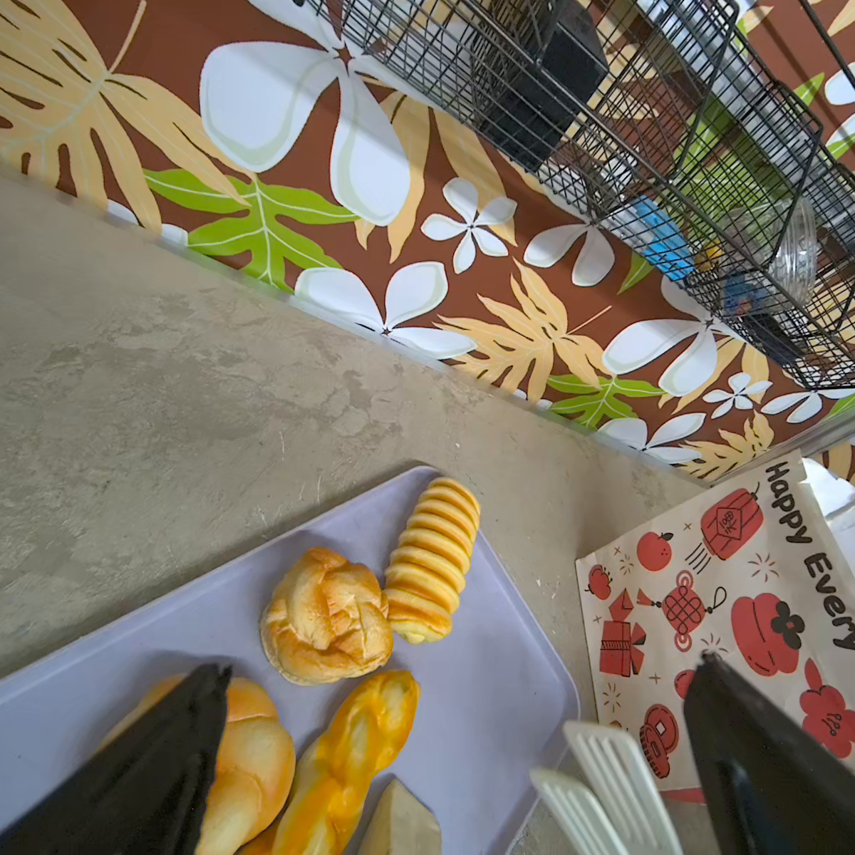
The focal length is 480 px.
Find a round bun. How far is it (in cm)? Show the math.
Pixel: (323, 628)
Endpoints: (260, 625), (387, 605)
Size in pixels = √((387 − 260)² + (625 − 605)²) = 129 px
Actual size ≈ 8.5 cm
Depth = focal length × actual size ÷ size in pixels = 480 × 8.5 ÷ 129 = 31.6 cm
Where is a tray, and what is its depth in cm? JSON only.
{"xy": [498, 692], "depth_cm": 41.5}
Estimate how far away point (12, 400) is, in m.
0.315
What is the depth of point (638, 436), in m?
0.812
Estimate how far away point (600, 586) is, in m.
0.529
